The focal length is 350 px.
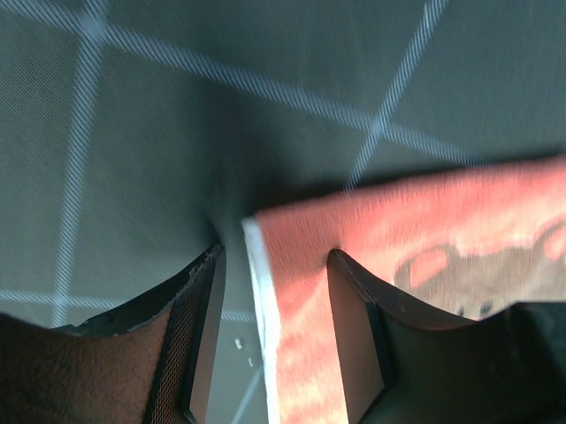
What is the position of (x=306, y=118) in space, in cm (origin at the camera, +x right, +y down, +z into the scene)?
(0.9, -3.6, 13.2)

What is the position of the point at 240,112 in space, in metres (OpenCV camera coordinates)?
(-0.015, -0.036, 0.125)

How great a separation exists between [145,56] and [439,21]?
0.103 m

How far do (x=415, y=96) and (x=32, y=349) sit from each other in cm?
14.1

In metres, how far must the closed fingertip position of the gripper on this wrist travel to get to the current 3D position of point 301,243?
0.012

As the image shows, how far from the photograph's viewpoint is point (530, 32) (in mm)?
135

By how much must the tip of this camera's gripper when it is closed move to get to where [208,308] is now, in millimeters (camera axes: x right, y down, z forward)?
(-22, 14, -33)

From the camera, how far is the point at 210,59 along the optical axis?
0.375ft

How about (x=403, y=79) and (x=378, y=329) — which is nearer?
(x=378, y=329)

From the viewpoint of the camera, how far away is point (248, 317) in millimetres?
176

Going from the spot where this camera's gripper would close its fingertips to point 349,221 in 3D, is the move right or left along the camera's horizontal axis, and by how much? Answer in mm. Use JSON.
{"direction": "right", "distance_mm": 32}

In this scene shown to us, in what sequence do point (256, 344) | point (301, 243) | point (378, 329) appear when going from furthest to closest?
point (256, 344), point (301, 243), point (378, 329)

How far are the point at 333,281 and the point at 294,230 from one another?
0.089 feet

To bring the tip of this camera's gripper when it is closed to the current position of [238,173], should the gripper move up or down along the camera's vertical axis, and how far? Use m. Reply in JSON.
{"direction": "up", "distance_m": 0.034}

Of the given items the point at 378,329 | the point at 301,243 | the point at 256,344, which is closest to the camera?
the point at 378,329

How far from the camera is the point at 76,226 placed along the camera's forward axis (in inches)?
5.18

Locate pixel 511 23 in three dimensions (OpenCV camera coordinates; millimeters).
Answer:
(87, -73, 131)

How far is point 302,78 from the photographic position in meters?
0.124

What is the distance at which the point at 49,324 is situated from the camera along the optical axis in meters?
0.151

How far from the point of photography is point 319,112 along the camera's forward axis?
13.2 centimetres

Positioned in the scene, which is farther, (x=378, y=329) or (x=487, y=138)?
(x=487, y=138)

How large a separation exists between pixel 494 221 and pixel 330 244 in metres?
0.085

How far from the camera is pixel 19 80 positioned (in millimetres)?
105

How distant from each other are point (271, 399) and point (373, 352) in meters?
0.146

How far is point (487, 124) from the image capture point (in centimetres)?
15.2

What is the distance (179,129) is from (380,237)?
9.7 cm

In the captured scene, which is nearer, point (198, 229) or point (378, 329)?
point (378, 329)
